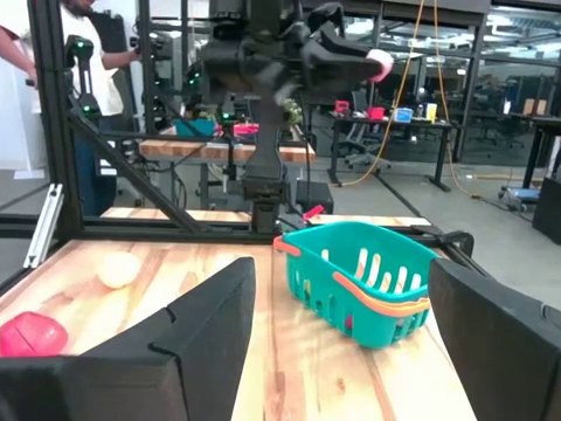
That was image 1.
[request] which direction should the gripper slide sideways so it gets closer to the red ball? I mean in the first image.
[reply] Left
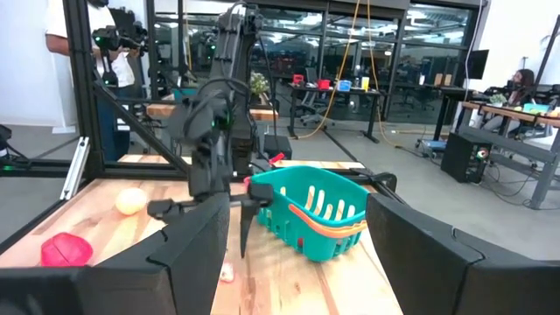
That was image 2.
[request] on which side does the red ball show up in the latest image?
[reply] Left
